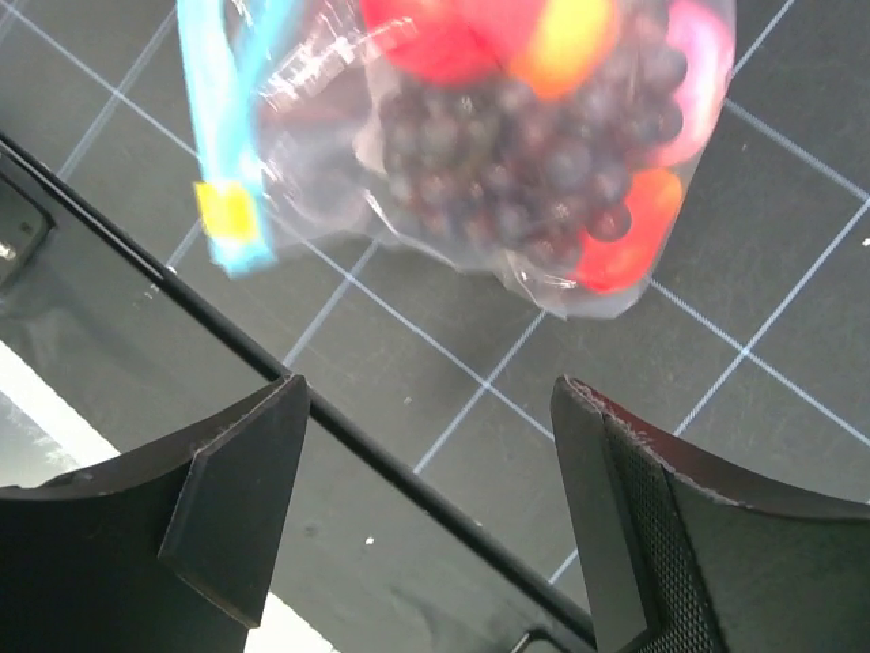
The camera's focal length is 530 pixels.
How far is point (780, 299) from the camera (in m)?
0.302
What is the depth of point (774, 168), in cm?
30.3
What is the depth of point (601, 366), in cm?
31.6
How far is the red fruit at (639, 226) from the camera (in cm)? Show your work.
True size ~ 7.0 cm
Endpoints: (584, 286), (680, 183)
Size in pixels = sqrt((680 - 584)**2 + (286 - 183)**2) = 141 px
Distance from the camera = focal length * true size / size in pixels = 530 * 7.0 / 141 = 26.3 cm
